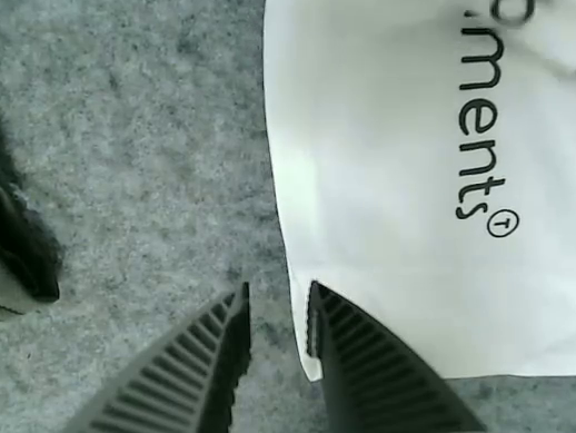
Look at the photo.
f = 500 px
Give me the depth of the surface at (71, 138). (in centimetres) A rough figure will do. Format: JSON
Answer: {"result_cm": 16}
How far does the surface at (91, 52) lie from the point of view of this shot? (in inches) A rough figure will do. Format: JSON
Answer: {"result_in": 6}
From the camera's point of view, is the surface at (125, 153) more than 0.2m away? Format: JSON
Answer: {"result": false}
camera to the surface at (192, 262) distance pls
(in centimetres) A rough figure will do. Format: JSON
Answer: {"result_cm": 18}
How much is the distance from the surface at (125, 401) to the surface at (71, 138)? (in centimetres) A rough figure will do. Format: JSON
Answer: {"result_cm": 10}
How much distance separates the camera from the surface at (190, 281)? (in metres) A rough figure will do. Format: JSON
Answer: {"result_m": 0.19}
